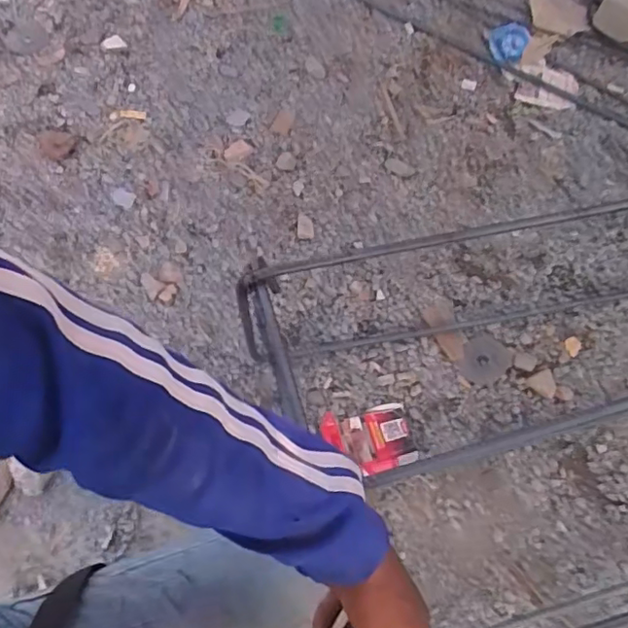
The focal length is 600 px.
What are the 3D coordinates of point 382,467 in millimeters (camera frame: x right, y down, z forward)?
(86, 192, 748)

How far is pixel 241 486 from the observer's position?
1.119 feet

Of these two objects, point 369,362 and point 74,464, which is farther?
point 369,362

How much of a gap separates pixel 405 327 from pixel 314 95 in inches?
17.24

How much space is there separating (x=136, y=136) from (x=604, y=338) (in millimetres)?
760

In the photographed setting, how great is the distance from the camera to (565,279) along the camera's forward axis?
0.86m

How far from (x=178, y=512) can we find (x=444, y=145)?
777 millimetres

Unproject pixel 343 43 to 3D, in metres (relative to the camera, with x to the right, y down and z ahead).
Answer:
(0.052, -0.475, 1.044)

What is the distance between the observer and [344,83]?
39.62 inches

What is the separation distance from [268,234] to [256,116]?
217 mm

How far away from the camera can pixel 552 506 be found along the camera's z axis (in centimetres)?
73.3

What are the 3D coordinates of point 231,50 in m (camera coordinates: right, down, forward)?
(-0.142, -0.455, 1.026)

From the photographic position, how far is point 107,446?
31.0cm

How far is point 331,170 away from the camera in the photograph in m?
0.93

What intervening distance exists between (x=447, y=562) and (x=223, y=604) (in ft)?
1.07

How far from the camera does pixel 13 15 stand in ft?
3.37

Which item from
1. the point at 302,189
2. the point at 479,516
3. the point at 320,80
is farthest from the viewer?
the point at 320,80

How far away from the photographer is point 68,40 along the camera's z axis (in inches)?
40.20

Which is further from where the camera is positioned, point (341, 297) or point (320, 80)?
point (320, 80)

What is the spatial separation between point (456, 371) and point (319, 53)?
606 mm

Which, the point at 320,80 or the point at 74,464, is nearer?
the point at 74,464

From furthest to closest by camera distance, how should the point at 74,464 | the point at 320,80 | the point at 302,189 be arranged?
1. the point at 320,80
2. the point at 302,189
3. the point at 74,464

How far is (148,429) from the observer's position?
31.2cm
